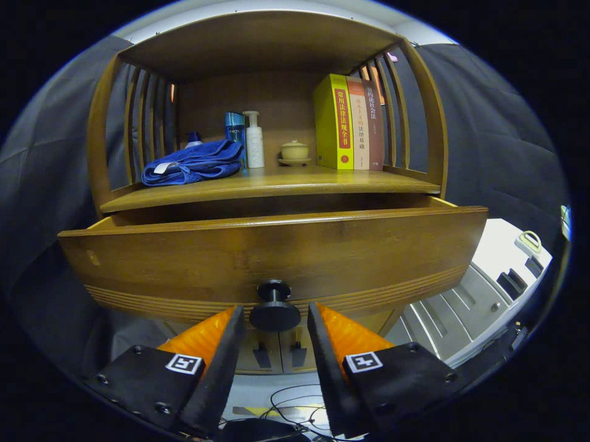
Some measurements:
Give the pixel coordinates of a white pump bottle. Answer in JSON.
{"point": [254, 140]}
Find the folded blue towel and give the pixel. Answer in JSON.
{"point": [193, 162]}
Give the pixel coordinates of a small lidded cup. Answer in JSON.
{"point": [295, 151]}
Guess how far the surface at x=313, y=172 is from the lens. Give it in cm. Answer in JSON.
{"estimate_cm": 39.6}
